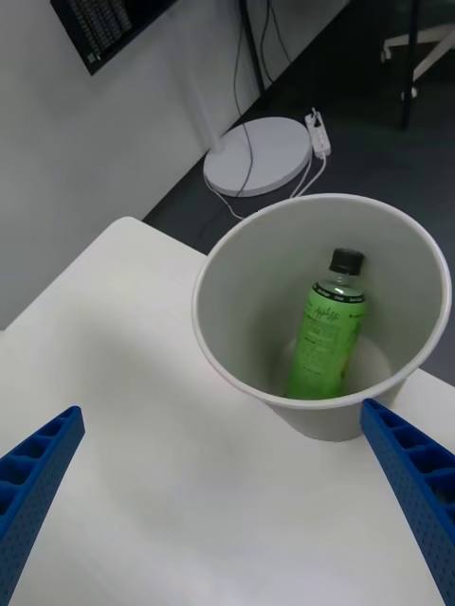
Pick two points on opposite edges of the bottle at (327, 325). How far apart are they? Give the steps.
Physical size ≈ 5.7 cm
Edge pixels: (303, 318), (357, 334)
Apparent size = √((357 - 303)² + (334 - 318)²) = 56 px
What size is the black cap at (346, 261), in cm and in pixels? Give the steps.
Physical size ≈ 2.8 cm
Edge pixels: (332, 258), (360, 265)
Apparent size = √((360 - 332)² + (265 - 258)²) = 29 px
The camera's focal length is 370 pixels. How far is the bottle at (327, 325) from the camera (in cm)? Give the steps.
Distance = focal length × physical size / apparent size = 370 × 5.7 / 56 = 37.7 cm
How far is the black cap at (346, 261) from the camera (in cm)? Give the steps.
Distance = focal length × physical size / apparent size = 370 × 2.8 / 29 = 35.7 cm
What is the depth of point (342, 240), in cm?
39.1
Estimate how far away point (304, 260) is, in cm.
42.5
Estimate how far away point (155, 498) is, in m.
0.480
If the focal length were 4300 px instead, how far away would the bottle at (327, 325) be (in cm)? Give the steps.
Distance = focal length × physical size / apparent size = 4300 × 5.7 / 56 = 437.7 cm
